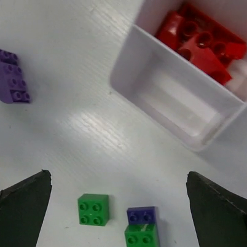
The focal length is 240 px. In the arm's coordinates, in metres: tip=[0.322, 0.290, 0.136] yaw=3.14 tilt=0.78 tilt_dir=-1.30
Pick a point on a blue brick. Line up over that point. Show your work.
Blue brick: pixel (142, 215)
Spot straight below the gripper: (152, 148)
Gap right in the picture ≈ -0.009 m
Gap up in the picture ≈ -0.074 m
Picture right, in the arm's axes = (cos(yaw), sin(yaw)) = (cos(3.14), sin(3.14)) = (-1.000, 0.002)
Picture up, in the arm's axes = (-sin(yaw), cos(yaw)) = (-0.002, -1.000)
Move = gap right * picture right + gap up * picture up = -0.009 * (-1.000, 0.002) + (-0.074) * (-0.002, -1.000) = (0.009, 0.074) m
New position = tip + move = (0.322, 0.290) + (0.009, 0.074) = (0.331, 0.364) m
Length of the move = sqrt(0.009^2 + 0.074^2) = 0.075 m
Lined up already (within 0.02 m)? 0.075 >= 0.02, so no
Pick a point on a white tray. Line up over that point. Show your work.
White tray: pixel (171, 104)
Spot straight below the gripper: (152, 148)
Gap right in the picture ≈ 0.020 m
Gap up in the picture ≈ 0.048 m
Picture right, in the arm's axes = (cos(yaw), sin(yaw)) = (cos(3.14), sin(3.14)) = (-1.000, 0.002)
Picture up, in the arm's axes = (-sin(yaw), cos(yaw)) = (-0.002, -1.000)
Move = gap right * picture right + gap up * picture up = 0.020 * (-1.000, 0.002) + 0.048 * (-0.002, -1.000) = (-0.020, -0.048) m
New position = tip + move = (0.322, 0.290) + (-0.020, -0.048) = (0.302, 0.242) m
Length of the move = sqrt((-0.020)^2 + (-0.048)^2) = 0.052 m
Lined up already (within 0.02 m)? 0.052 >= 0.02, so no
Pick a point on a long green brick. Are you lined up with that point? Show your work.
Long green brick: pixel (142, 244)
Spot straight below the gripper: (152, 148)
Gap right in the picture ≈ -0.005 m
Gap up in the picture ≈ -0.098 m
Picture right, in the arm's axes = (cos(yaw), sin(yaw)) = (cos(3.14), sin(3.14)) = (-1.000, 0.002)
Picture up, in the arm's axes = (-sin(yaw), cos(yaw)) = (-0.002, -1.000)
Move = gap right * picture right + gap up * picture up = -0.005 * (-1.000, 0.002) + (-0.098) * (-0.002, -1.000) = (0.005, 0.098) m
New position = tip + move = (0.322, 0.290) + (0.005, 0.098) = (0.327, 0.388) m
Length of the move = sqrt(0.005^2 + 0.098^2) = 0.098 m
Lined up (within 0.02 m)? 0.098 >= 0.02, so no
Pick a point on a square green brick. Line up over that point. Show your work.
Square green brick: pixel (93, 209)
Spot straight below the gripper: (152, 148)
Gap right in the picture ≈ -0.063 m
Gap up in the picture ≈ -0.069 m
Picture right, in the arm's axes = (cos(yaw), sin(yaw)) = (cos(3.14), sin(3.14)) = (-1.000, 0.002)
Picture up, in the arm's axes = (-sin(yaw), cos(yaw)) = (-0.002, -1.000)
Move = gap right * picture right + gap up * picture up = -0.063 * (-1.000, 0.002) + (-0.069) * (-0.002, -1.000) = (0.063, 0.069) m
New position = tip + move = (0.322, 0.290) + (0.063, 0.069) = (0.385, 0.359) m
Length of the move = sqrt(0.063^2 + 0.069^2) = 0.093 m
Lined up already (within 0.02 m)? 0.093 >= 0.02, so no
